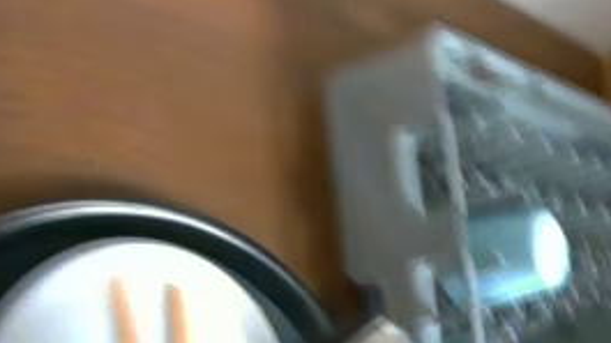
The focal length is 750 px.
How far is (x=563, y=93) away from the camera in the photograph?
67.1 cm

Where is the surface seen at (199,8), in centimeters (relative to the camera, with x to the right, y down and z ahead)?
(-6.9, -10.9, 52.9)

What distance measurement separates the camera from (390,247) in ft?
1.743

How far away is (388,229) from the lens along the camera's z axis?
535mm

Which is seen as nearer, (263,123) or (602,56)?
(263,123)

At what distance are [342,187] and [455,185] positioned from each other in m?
0.098

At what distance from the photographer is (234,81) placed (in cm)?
53.2

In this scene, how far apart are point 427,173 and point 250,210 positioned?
0.414 feet

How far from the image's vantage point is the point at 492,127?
65.2cm

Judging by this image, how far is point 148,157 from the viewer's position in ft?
1.527

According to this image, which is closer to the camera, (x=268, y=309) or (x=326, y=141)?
(x=268, y=309)

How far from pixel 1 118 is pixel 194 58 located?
142 millimetres

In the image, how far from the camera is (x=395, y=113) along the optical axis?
55.0 centimetres

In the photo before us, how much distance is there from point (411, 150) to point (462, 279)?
3.97 inches

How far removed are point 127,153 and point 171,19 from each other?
0.103 m

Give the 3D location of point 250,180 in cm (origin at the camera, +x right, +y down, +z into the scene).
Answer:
(-3.6, 0.7, 51.6)

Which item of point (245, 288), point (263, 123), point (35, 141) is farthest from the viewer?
point (263, 123)

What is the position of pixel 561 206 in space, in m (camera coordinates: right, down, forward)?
(0.259, 0.034, 0.734)

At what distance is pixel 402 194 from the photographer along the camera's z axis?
53.3cm

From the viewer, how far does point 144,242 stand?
42.1 cm

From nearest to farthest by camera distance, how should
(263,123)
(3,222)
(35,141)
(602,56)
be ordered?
(3,222), (35,141), (263,123), (602,56)

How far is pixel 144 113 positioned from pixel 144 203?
7.1 centimetres

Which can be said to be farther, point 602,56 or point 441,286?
point 602,56
